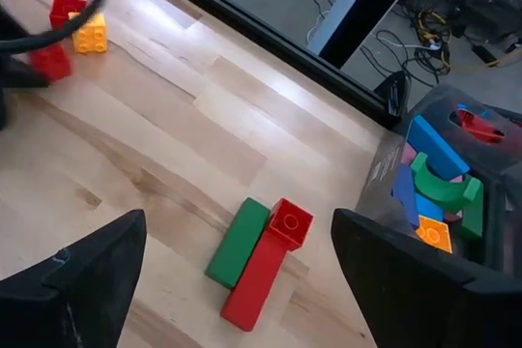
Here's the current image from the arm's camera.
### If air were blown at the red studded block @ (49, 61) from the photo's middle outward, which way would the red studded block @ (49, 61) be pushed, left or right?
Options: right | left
left

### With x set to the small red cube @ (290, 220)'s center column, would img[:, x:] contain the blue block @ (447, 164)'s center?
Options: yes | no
yes

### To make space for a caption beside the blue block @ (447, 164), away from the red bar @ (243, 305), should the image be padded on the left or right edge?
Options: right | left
right

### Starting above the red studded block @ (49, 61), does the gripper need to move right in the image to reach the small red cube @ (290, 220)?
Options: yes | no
yes

